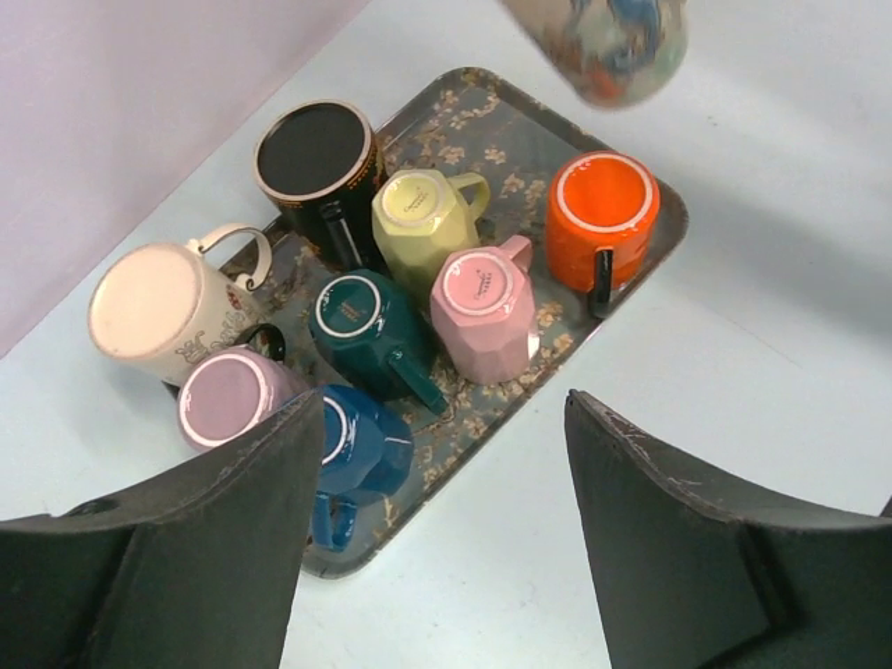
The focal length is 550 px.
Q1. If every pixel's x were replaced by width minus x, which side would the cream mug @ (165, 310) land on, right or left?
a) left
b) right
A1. b) right

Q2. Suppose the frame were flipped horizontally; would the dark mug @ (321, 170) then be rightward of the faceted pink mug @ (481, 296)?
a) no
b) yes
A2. b) yes

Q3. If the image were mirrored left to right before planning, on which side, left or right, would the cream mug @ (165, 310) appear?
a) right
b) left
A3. a) right

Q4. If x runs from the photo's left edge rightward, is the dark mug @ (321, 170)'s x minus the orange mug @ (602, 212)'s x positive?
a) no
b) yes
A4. a) no

